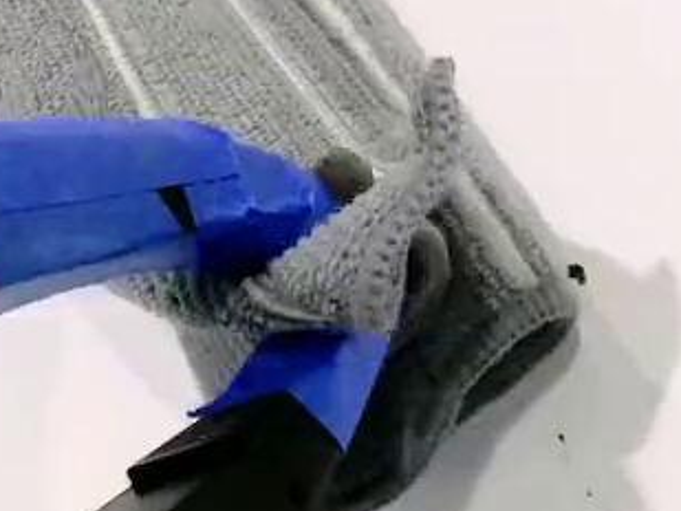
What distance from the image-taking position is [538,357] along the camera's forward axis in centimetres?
16.7

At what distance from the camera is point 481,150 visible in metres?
0.17

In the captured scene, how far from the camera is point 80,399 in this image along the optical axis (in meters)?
0.24

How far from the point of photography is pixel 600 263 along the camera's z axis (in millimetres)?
159

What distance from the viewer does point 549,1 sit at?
6.33 inches

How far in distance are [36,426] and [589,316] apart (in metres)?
0.15

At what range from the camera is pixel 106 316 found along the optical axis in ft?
0.77

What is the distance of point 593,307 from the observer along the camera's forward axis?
6.32 inches

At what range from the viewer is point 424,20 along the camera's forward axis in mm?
177

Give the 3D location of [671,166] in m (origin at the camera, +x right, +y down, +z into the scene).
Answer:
(0.051, -0.014, 0.150)

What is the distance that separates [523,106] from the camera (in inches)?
6.52

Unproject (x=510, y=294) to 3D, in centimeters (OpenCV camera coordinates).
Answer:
(2.6, 0.6, 15.0)

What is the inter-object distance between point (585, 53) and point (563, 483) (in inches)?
2.82

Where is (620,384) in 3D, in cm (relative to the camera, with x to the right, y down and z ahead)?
(4.5, 2.1, 15.9)
